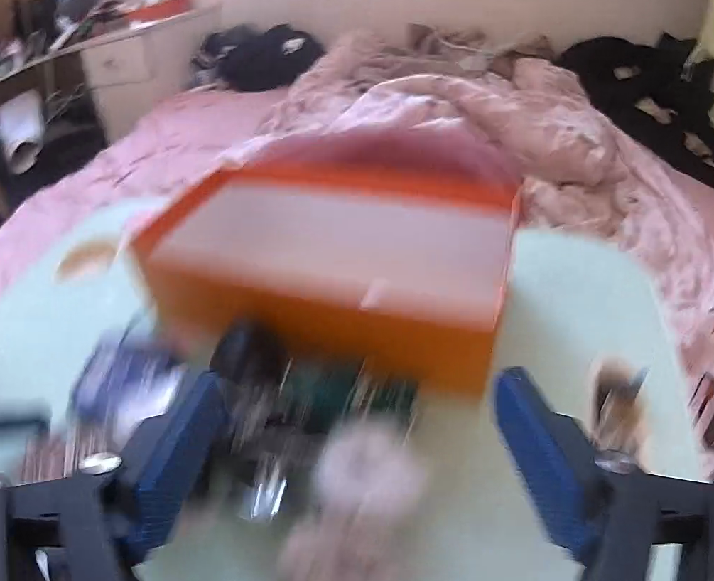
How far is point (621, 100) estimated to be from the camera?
100.9cm

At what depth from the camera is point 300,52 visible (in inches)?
46.77

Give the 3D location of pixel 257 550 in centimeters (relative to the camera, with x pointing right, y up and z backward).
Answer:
(-4.9, -13.0, -18.7)

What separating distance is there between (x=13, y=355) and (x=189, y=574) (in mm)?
247

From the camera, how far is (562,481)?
71mm

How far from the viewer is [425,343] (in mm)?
236

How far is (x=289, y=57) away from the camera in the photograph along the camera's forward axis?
1184 millimetres

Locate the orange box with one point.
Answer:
(343,272)

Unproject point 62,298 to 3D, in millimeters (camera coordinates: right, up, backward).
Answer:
(-271, -12, -337)

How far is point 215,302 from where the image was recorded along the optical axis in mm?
264

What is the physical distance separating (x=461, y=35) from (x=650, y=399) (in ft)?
4.219

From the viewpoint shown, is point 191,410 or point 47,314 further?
point 47,314

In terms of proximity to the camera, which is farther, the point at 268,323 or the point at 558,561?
the point at 268,323

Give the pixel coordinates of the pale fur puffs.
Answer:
(357, 529)

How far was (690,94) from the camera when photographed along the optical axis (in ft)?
3.024

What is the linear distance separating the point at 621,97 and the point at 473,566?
1.287 meters

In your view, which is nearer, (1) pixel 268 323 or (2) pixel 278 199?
(1) pixel 268 323

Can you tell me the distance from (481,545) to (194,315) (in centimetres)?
22.7

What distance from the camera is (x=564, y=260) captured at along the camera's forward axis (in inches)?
14.14
